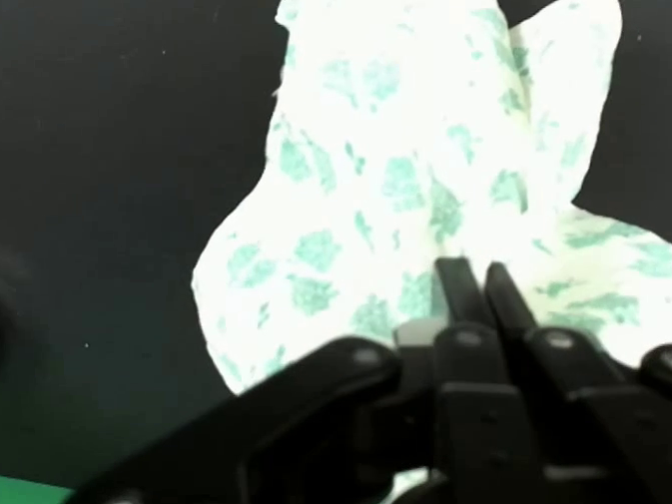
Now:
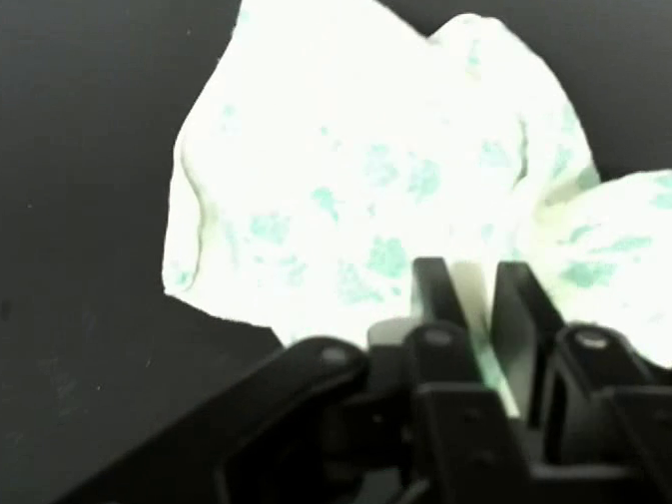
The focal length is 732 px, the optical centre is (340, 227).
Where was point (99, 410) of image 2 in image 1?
[167, 79]
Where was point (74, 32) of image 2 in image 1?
out of view
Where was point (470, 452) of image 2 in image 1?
on the gripper
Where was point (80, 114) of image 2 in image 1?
out of view
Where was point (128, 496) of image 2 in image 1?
on the gripper
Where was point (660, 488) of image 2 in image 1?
on the gripper
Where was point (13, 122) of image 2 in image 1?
out of view
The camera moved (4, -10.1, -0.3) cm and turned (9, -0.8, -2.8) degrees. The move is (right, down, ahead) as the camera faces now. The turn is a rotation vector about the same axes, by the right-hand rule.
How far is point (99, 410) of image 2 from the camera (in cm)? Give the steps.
Match in image 1: (167, 79)
Lens distortion: small
Corrected for the turn = (167, 79) rotated by (-9, 0.8, 2.8) degrees = (186, 188)
Disparity in y = 188 − 410 = -222 px
Pixels from centre = 188 − 227 = -39 px
Depth = (focal length × move down − pixels from centre × move ahead) / disparity = (732 × (-10.1) − (-39) × (-0.3)) / (-222) = (-7393.2 − 11.7) / (-222) = -7404.9 / (-222) = 33.4 cm
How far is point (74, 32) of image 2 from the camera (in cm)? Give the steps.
Match in image 1: out of view, so can't triangulate
Depth ≈ 27.0 cm
